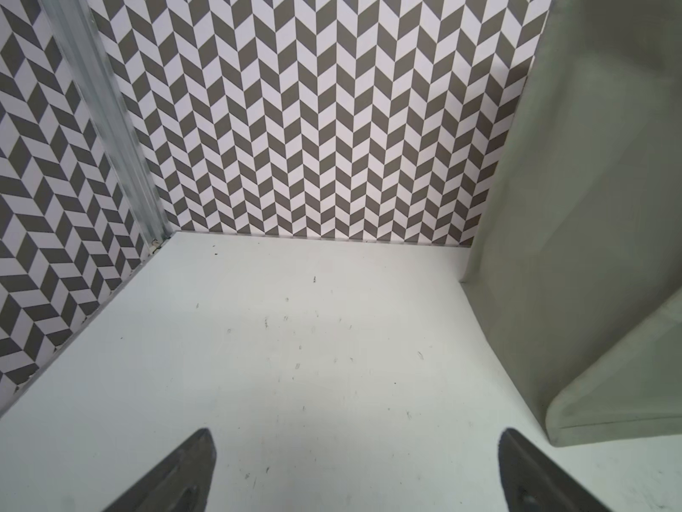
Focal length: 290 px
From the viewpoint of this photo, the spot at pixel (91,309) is 39.0 centimeters away.
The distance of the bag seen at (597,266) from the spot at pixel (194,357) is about 35.7 centimeters.
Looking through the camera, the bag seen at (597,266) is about 21.1 centimeters away.
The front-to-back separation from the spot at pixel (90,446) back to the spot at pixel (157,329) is 9.8 centimeters.
